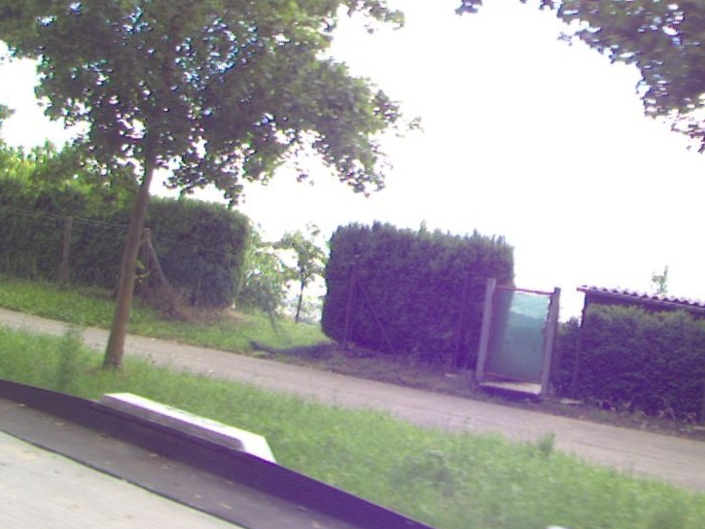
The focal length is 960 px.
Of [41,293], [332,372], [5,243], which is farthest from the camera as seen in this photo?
[5,243]

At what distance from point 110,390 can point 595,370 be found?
911 centimetres

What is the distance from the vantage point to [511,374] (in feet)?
51.3

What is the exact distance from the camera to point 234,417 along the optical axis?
7.83m

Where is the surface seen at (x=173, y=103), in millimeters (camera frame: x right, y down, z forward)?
(-1610, -1411, 9040)

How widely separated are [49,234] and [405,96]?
13.9m

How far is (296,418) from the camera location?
316 inches

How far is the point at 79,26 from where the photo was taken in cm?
847

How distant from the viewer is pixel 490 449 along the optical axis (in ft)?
26.4

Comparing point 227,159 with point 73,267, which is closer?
point 227,159

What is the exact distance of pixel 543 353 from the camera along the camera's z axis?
606 inches

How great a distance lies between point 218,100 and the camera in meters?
8.85

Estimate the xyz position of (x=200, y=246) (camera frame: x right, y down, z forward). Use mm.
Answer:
(-3020, -340, 19987)

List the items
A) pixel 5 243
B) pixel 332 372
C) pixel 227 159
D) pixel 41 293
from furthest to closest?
pixel 5 243, pixel 41 293, pixel 332 372, pixel 227 159

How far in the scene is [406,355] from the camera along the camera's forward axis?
16.8 m

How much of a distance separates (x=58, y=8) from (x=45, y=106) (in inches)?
151

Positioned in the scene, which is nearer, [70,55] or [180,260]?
[70,55]

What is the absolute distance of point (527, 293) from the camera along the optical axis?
51.1 feet

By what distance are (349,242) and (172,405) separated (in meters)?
10.1

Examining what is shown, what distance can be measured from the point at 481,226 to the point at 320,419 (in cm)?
832

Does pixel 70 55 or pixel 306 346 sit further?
pixel 306 346

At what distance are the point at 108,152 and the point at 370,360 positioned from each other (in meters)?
7.66

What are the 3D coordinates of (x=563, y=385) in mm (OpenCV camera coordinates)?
(3463, 1908, 15400)
